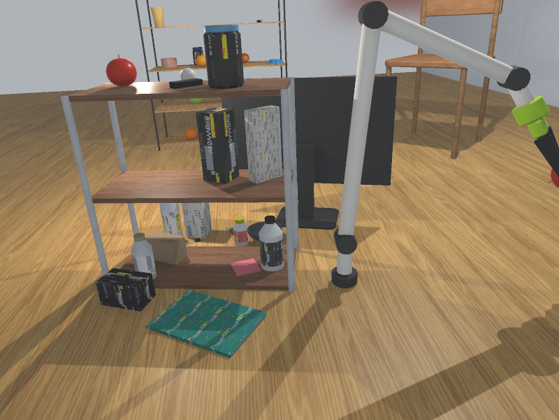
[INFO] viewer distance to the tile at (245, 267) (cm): 127
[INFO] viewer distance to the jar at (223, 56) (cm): 99
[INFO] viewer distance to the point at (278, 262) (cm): 124
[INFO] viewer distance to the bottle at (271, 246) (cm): 121
